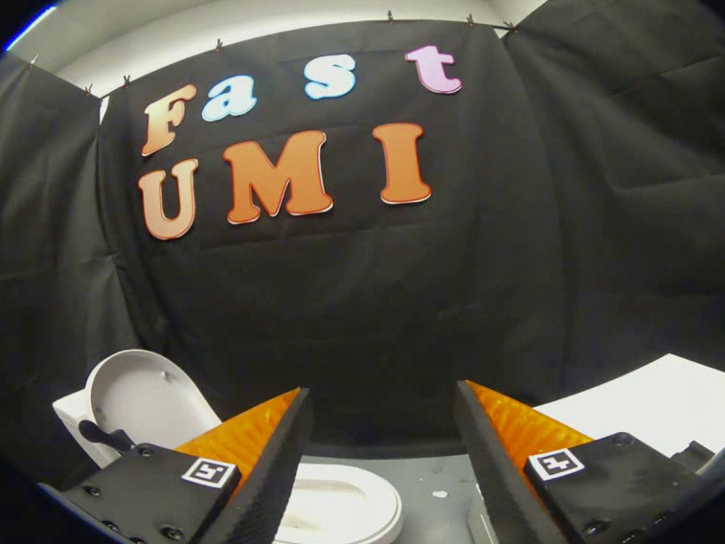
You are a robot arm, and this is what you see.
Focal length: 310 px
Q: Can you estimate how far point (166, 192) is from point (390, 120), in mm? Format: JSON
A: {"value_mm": 1016}
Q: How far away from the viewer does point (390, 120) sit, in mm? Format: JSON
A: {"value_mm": 1043}
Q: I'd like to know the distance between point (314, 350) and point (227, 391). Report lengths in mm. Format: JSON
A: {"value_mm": 538}
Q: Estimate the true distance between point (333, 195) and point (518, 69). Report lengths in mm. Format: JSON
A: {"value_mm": 1027}
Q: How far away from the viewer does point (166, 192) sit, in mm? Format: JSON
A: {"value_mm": 1157}
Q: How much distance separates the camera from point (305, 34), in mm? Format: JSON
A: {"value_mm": 1021}
